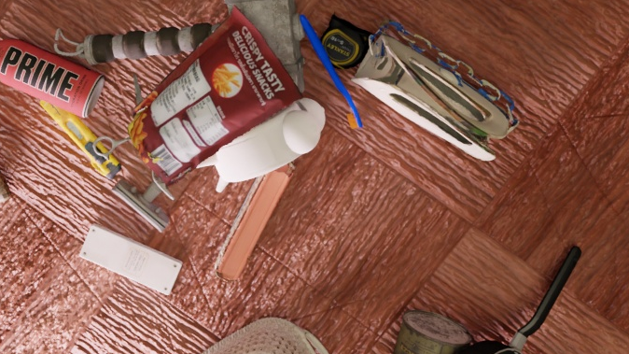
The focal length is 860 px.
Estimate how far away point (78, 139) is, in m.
1.147
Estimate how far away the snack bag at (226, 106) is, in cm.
101.7
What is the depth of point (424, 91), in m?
0.951
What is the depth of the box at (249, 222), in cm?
112.7
